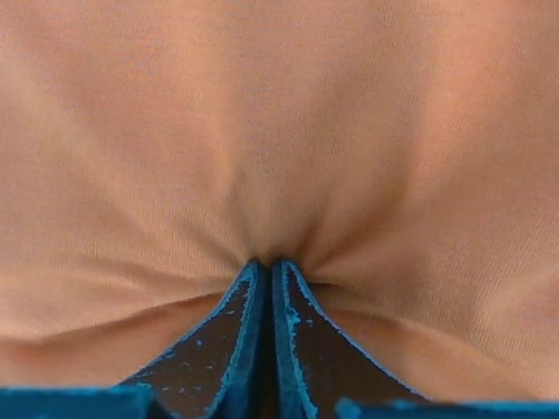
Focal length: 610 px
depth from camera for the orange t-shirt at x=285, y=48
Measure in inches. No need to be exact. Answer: The camera is 5 in from the orange t-shirt at x=285, y=48.
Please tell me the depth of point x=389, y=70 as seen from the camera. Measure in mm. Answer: Roughly 124 mm from the viewpoint.
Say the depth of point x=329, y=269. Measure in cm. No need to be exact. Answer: 14 cm.
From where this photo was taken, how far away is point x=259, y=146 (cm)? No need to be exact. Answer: It's about 13 cm away.
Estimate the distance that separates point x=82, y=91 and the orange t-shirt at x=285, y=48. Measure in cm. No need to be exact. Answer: The distance is about 5 cm.
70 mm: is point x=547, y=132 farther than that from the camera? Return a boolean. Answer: true
